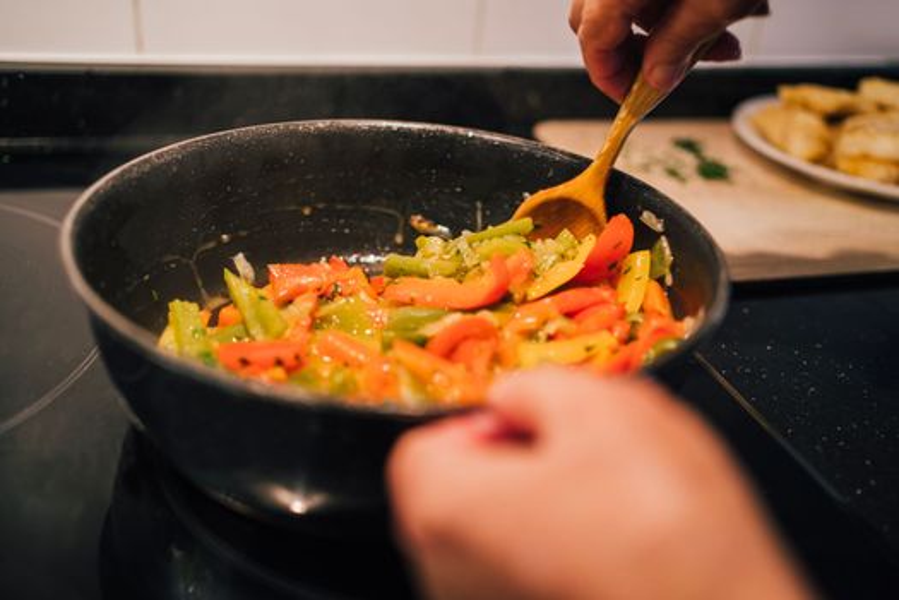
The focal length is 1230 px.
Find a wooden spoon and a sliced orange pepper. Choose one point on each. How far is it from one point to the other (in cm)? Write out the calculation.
Wooden spoon: at (591, 182), depth ≈ 54.4 cm
Sliced orange pepper: at (452, 290), depth ≈ 53.2 cm
Gap across the image ≈ 7.8 cm
Depth gap = 54.4 - 53.2 = 1.2 cm
Total distance = sqrt(gap across the image^2 + depth gap^2) = sqrt(7.8^2 + 1.2^2) = 7.9 cm
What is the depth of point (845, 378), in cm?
58.2
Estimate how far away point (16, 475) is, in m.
0.478
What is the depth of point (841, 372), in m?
0.585
